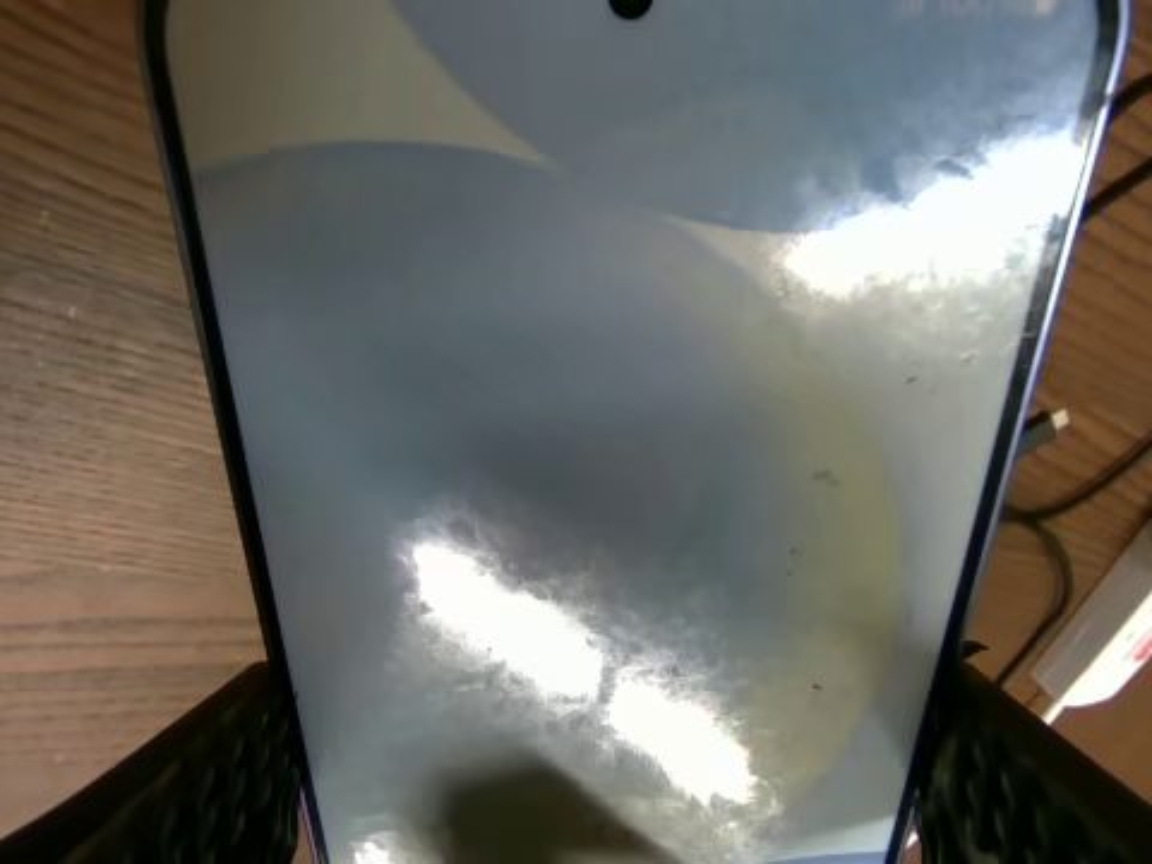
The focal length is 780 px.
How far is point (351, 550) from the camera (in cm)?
7.9
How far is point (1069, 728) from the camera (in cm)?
55.4
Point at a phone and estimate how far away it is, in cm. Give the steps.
Location: (627, 248)
Opposite edges: (222, 432), (1016, 432)
Span in pixels = 1016 − 222 = 794 px
Real span ≈ 7.5 cm
Distance from the camera = focal length × real span / span in pixels = 780 × 7.5 / 794 = 7.4 cm
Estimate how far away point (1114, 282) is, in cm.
30.0
